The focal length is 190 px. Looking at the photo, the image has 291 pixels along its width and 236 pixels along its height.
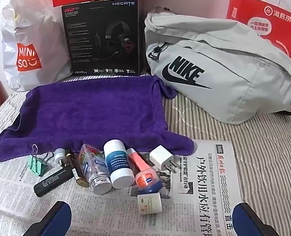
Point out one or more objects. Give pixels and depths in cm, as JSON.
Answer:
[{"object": "grey bag", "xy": [228, 75], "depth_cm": 33.4}, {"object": "red paper bag", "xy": [268, 23], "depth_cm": 37.4}, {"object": "purple towel", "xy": [93, 112], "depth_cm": 41.5}, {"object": "white plug adapter", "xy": [162, 158], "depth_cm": 29.0}, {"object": "small white jar", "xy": [149, 203], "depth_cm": 23.0}, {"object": "orange tube", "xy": [145, 172], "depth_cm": 26.7}]

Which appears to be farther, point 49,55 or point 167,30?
point 49,55

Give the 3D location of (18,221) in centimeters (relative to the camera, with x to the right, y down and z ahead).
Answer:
(-20.3, 14.9, 21.2)

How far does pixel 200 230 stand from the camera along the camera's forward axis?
8.40 inches

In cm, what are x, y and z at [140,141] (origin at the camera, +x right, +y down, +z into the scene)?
(-0.8, 3.9, 31.4)

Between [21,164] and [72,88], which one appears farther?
[72,88]

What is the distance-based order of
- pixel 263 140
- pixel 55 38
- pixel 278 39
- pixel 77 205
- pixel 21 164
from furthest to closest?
1. pixel 55 38
2. pixel 278 39
3. pixel 263 140
4. pixel 21 164
5. pixel 77 205

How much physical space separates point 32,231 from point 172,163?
0.256m

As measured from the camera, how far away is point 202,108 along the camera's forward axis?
424mm

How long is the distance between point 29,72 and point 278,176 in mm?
665

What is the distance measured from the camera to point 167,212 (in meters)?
0.243

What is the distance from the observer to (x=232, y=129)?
378 millimetres

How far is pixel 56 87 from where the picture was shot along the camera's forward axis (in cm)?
46.7

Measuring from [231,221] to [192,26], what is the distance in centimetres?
39.7

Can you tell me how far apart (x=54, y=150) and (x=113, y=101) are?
0.182m

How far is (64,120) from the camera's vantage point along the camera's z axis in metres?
0.397

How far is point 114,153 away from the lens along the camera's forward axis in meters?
0.287

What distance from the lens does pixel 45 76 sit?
1.656ft
